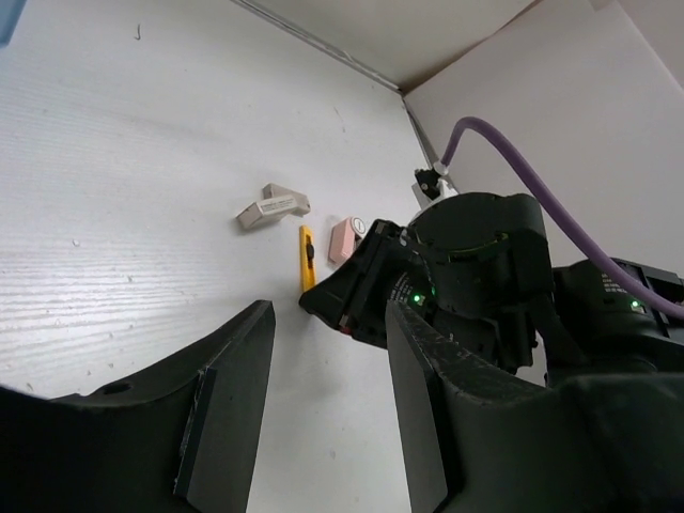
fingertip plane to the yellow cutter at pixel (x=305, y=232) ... 229 millimeters
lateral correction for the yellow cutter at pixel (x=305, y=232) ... left
